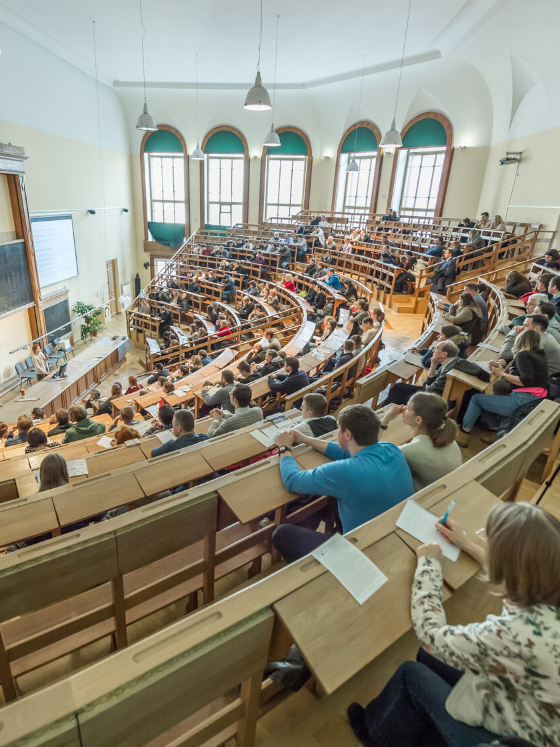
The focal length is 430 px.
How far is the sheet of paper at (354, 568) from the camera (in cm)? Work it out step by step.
Edges: (325, 541), (374, 592)
True span ≈ 24.1 cm
Span in pixels = √((374 − 325)² + (592 − 541)²) = 71 px
Depth = focal length × true span / span in pixels = 430 × 24.1 / 71 = 146.0 cm
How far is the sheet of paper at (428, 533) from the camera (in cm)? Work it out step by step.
Edges: (400, 513), (460, 550)
True span ≈ 27.1 cm
Span in pixels = √((460 − 400)² + (550 − 513)²) = 70 px
Depth = focal length × true span / span in pixels = 430 × 27.1 / 70 = 166.5 cm
